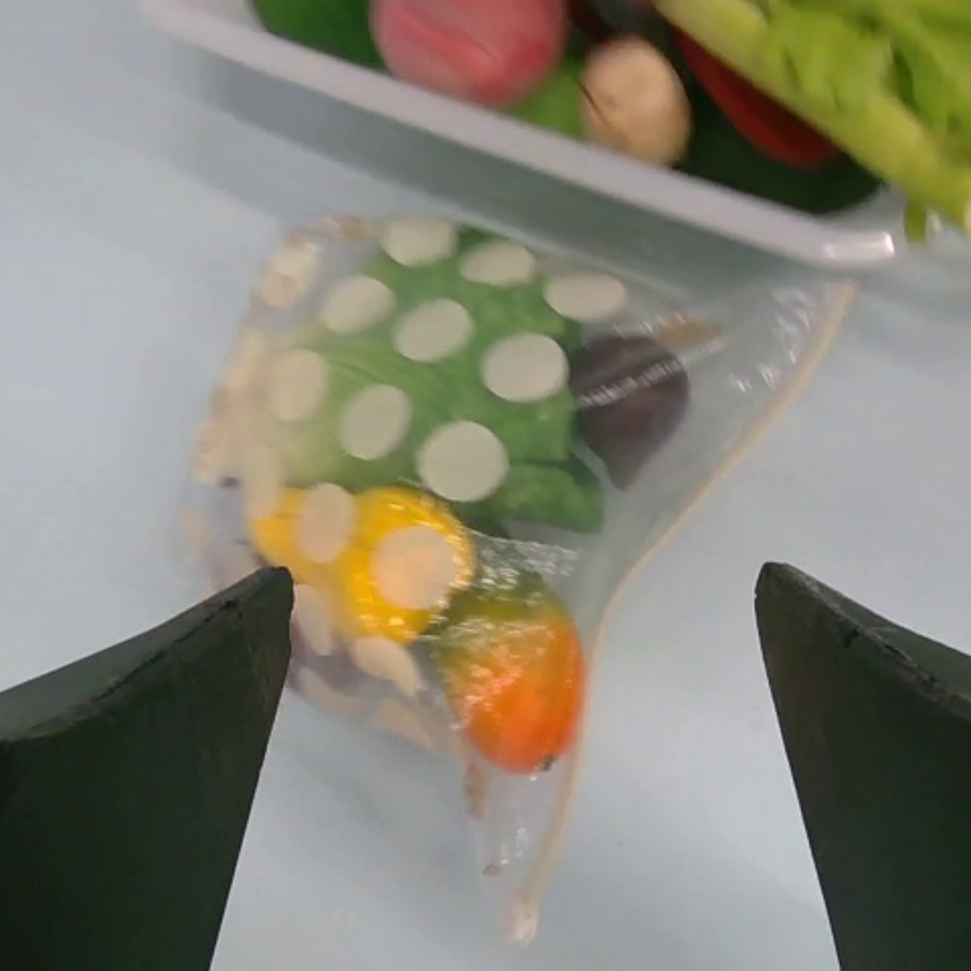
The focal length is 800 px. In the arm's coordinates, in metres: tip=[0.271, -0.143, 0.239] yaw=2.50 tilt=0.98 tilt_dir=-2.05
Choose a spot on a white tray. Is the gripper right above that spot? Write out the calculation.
White tray: pixel (486, 140)
Spot straight below the gripper: (649, 549)
Gap right in the picture ≈ -0.047 m
Gap up in the picture ≈ 0.152 m
Picture right, in the arm's axes = (cos(yaw), sin(yaw)) = (cos(2.50), sin(2.50)) = (-0.801, 0.598)
Picture up, in the arm's axes = (-sin(yaw), cos(yaw)) = (-0.598, -0.801)
Move = gap right · picture right + gap up · picture up = -0.047 · (-0.801, 0.598) + 0.152 · (-0.598, -0.801) = (-0.053, -0.150) m
New position = tip + move = (0.271, -0.143) + (-0.053, -0.150) = (0.218, -0.293) m
Length of the move = √((-0.053)² + (-0.150)²) = 0.159 m
Lined up (within 0.02 m)? 0.159 ≥ 0.02, so no
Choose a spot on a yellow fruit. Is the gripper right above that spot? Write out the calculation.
Yellow fruit: pixel (357, 567)
Spot straight below the gripper: (649, 549)
Gap right in the picture ≈ -0.093 m
Gap up in the picture ≈ -0.004 m
Picture right, in the arm's axes = (cos(yaw), sin(yaw)) = (cos(2.50), sin(2.50)) = (-0.801, 0.598)
Picture up, in the arm's axes = (-sin(yaw), cos(yaw)) = (-0.598, -0.801)
Move = gap right · picture right + gap up · picture up = -0.093 · (-0.801, 0.598) + (-0.004) · (-0.598, -0.801) = (0.077, -0.052) m
New position = tip + move = (0.271, -0.143) + (0.077, -0.052) = (0.348, -0.195) m
Length of the move = √(0.077² + (-0.052)²) = 0.093 m
Lined up (within 0.02 m)? 0.093 ≥ 0.02, so no
